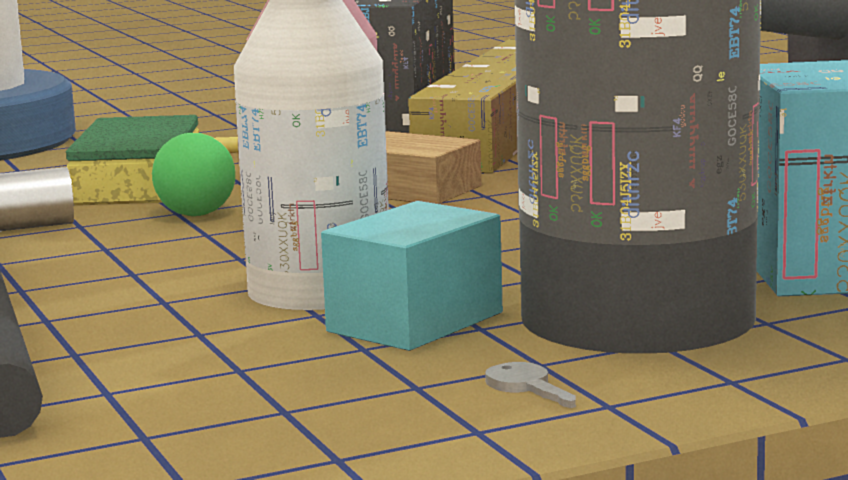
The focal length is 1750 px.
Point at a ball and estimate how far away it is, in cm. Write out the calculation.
Position in the image: (193, 174)
Opposite edges: (194, 133), (194, 215)
Size in pixels = 215 - 133 = 82 px
Real size ≈ 3.9 cm
Depth = focal length × real size / size in pixels = 1750 × 3.9 / 82 = 83.2 cm
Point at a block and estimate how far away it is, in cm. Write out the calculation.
Position in the image: (412, 274)
Opposite edges: (323, 278), (501, 273)
Size in pixels = √((501 - 323)² + (278 - 273)²) = 178 px
Real size ≈ 6.9 cm
Depth = focal length × real size / size in pixels = 1750 × 6.9 / 178 = 67.8 cm
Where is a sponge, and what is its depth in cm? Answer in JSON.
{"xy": [121, 158], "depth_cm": 86.2}
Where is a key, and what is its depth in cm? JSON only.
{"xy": [527, 381], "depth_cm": 58.7}
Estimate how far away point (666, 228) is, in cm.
61.0
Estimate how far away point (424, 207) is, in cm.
67.7
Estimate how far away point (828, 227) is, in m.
0.675
